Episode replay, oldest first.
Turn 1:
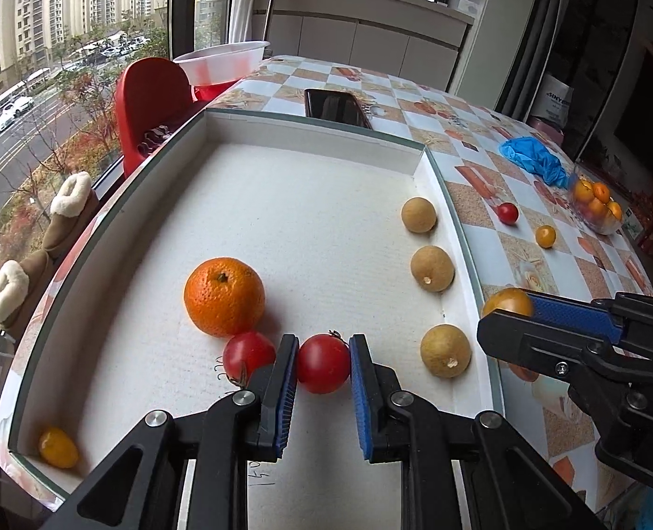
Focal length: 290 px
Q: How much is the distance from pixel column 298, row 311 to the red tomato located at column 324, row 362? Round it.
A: 5 centimetres
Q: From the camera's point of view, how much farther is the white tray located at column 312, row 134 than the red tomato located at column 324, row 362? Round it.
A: 13 centimetres
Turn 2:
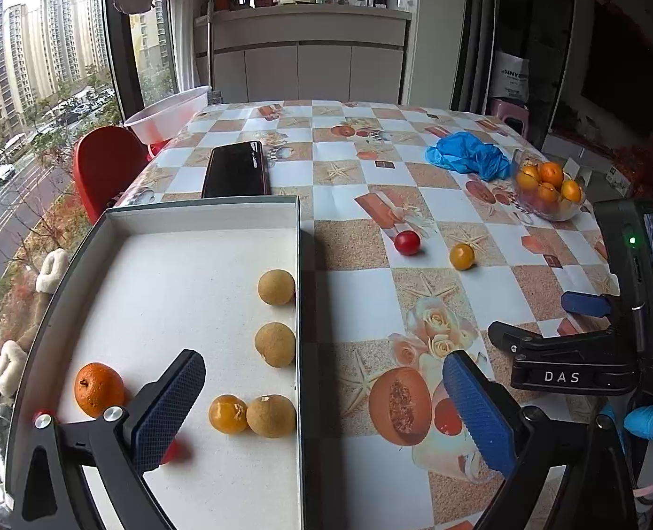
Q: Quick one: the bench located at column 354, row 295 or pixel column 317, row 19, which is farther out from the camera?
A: pixel column 317, row 19
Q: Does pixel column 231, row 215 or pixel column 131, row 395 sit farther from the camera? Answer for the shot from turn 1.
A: pixel column 231, row 215
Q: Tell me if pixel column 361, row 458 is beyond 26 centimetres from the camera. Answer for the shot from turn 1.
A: no
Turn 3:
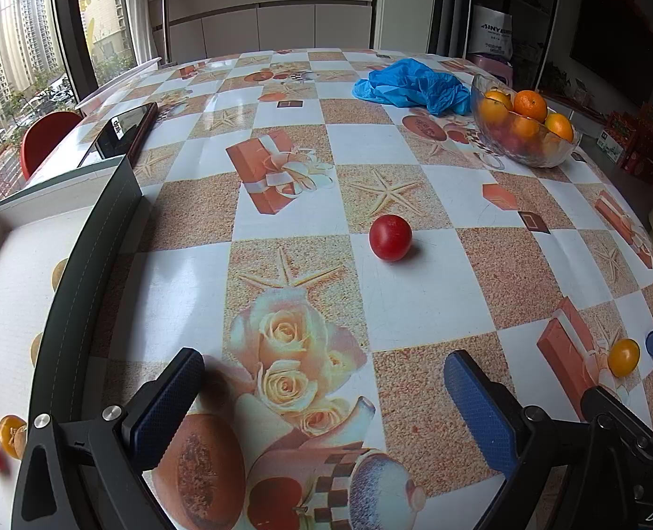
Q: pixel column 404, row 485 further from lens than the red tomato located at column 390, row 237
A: no
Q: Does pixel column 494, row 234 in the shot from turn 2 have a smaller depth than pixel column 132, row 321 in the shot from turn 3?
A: no
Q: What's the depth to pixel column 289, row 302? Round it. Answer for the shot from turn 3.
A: 13 centimetres
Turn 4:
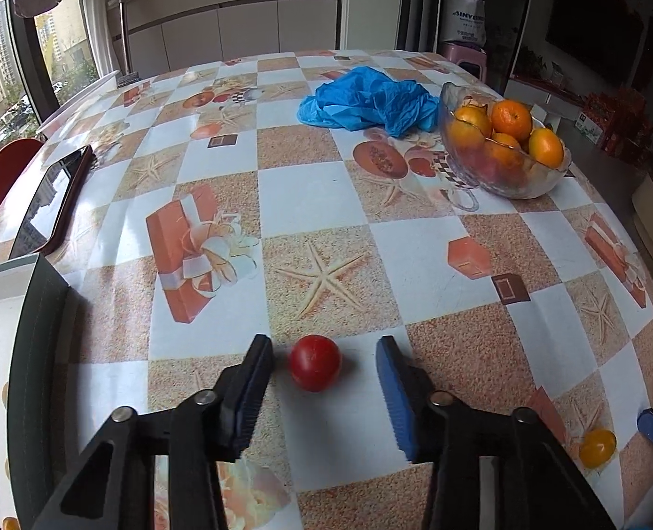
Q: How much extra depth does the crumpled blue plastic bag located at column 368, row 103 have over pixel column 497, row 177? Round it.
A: 5 centimetres
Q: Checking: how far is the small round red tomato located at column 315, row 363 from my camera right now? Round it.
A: 11 centimetres
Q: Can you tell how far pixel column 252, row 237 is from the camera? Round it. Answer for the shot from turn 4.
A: 16 centimetres
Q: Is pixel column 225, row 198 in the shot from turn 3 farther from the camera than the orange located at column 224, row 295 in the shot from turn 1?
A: yes
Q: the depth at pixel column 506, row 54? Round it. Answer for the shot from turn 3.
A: 109 centimetres
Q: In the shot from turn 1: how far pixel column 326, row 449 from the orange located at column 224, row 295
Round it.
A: 8 centimetres
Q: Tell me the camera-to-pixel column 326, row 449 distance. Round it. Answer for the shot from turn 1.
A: 11 centimetres
